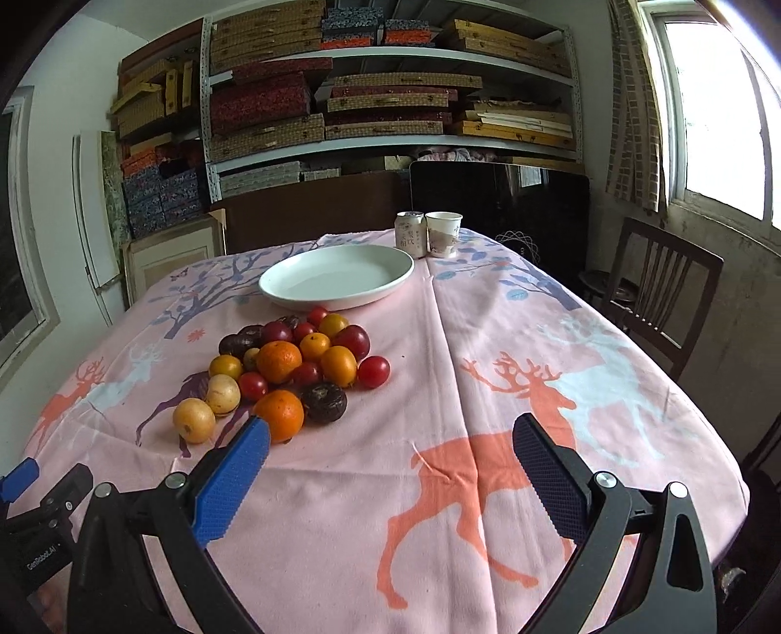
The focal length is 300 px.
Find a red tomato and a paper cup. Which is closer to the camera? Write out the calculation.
Red tomato: pixel (375, 368), depth ≈ 28.1 cm
Paper cup: pixel (443, 223), depth ≈ 54.2 cm
Comparison: 28.1 < 54.2
Answer: red tomato
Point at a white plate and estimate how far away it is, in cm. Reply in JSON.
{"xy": [345, 276], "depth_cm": 52.0}
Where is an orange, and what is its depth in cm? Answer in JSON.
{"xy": [280, 408], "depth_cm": 21.9}
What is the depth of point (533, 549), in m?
0.136
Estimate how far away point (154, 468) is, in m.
0.188
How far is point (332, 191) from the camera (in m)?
1.208
